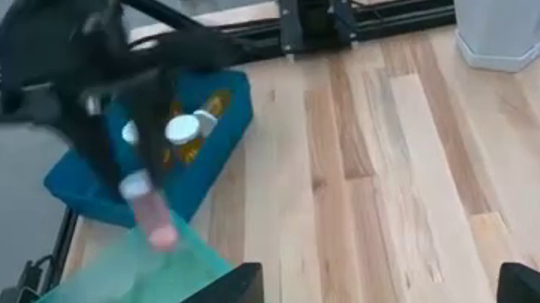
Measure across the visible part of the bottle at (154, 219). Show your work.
Actual size ≈ 7.0 cm
Edges: (130, 174), (170, 248)
Size in the image = √((170 − 130)² + (248 − 174)²) = 84 px
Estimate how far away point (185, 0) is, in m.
2.645
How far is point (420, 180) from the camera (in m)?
0.613
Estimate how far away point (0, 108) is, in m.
0.333
